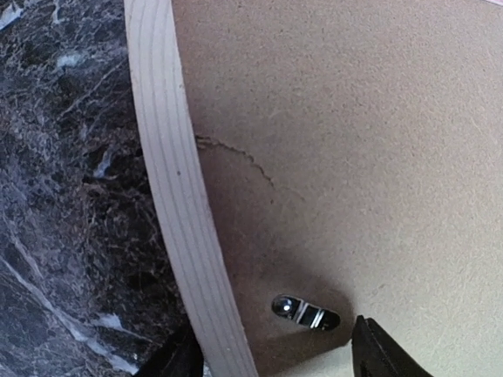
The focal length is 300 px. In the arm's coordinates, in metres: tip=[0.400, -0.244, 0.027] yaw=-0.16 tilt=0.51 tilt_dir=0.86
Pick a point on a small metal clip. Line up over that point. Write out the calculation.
Small metal clip: at (289, 307)
Where the gripper would land: (277, 334)
Gap right in the image ≈ 0.004 m
Gap up in the image ≈ 0.011 m
Image right, in the arm's axes = (cos(yaw), sin(yaw)) = (cos(-0.16), sin(-0.16)) = (0.987, -0.159)
Image up, in the arm's axes = (-sin(yaw), cos(yaw)) = (0.159, 0.987)
Move = gap right · image right + gap up · image up = 0.004 · (0.987, -0.159) + 0.011 · (0.159, 0.987) = (0.006, 0.010) m
Goal = tip + move = (0.400, -0.244) + (0.006, 0.010) = (0.406, -0.234) m
Length of the move = √(0.006² + 0.010²) = 0.012 m
Lined up before the move (within 0.02 m)? 0.012 < 0.02, so yes
